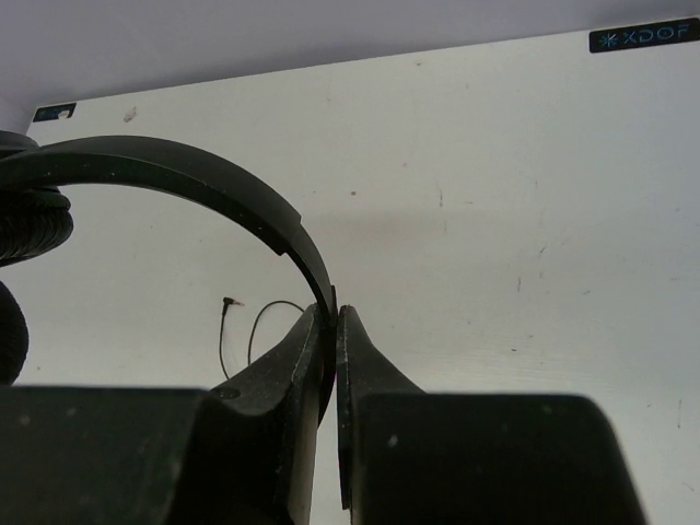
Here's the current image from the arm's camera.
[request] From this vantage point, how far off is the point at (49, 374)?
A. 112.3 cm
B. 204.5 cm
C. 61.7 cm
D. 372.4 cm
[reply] C
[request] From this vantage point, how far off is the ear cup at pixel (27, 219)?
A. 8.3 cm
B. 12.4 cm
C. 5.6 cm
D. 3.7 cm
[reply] B
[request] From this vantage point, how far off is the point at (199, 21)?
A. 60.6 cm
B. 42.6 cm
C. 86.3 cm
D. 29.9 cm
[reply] A
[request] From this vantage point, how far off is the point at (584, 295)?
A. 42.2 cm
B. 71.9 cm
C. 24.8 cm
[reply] A
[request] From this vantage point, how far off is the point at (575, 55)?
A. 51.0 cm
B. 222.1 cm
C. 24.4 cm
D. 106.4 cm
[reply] A
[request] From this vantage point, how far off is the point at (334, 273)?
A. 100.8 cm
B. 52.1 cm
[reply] B
